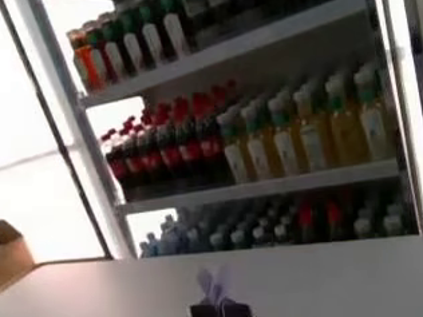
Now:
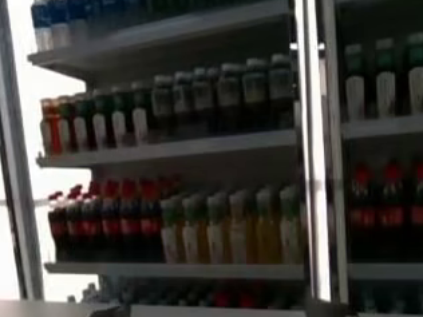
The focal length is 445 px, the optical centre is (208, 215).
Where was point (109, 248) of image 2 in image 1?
[175, 178]
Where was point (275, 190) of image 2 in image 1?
[348, 74]
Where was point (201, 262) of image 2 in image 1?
[275, 177]
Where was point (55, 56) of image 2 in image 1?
out of view
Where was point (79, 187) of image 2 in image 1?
[132, 120]
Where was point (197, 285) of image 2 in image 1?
[276, 200]
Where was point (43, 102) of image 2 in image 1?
[70, 35]
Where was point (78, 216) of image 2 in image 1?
[135, 151]
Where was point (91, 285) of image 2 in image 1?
[169, 218]
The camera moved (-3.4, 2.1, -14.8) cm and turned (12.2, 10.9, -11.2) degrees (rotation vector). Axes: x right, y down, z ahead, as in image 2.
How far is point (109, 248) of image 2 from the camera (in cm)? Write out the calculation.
Match in image 1: (175, 178)
Lens distortion: small
Corrected for the turn = (175, 178) rotated by (-12.2, -10.9, 11.2) degrees = (86, 259)
Shift in x = 86 - 109 = -23 px
Pixels from centre = 86 - 208 = -122 px
Depth = (focal length * move right - pixels from centre * move ahead) / shift = (445 * (-3.4) - (-122) * (-14.8)) / (-23) = (-1513 - 1805.6) / (-23) = -3318.6 / (-23) = 144.3 cm
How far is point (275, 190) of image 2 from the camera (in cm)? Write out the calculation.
Match in image 1: (348, 74)
Lens distortion: small
Corrected for the turn = (348, 74) rotated by (-12.2, -10.9, 11.2) degrees = (270, 196)
Shift in y = 196 - 190 = 6 px, too small to triangulate
Depth ~ 123.8 cm
